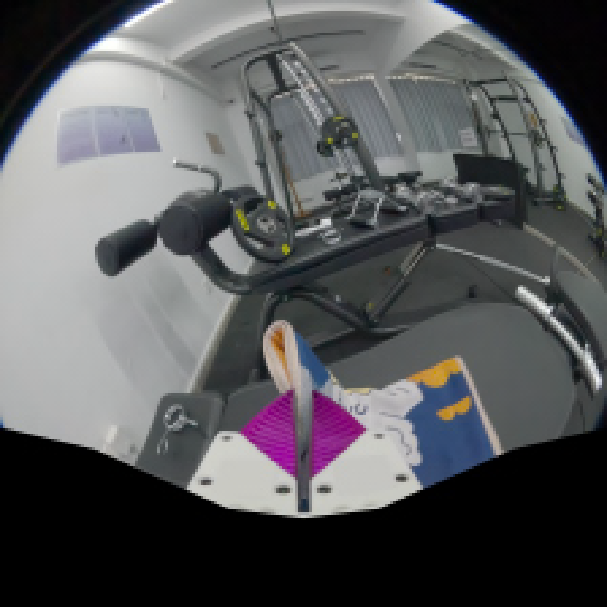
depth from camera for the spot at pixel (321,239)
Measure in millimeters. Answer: 809 millimeters
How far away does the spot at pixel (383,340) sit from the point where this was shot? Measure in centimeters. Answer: 101 centimeters
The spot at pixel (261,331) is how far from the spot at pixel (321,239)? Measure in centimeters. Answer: 49 centimeters
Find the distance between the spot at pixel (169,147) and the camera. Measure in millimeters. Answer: 1349 millimeters
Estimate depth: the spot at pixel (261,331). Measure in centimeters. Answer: 105 centimeters
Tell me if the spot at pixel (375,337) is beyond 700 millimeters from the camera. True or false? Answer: true
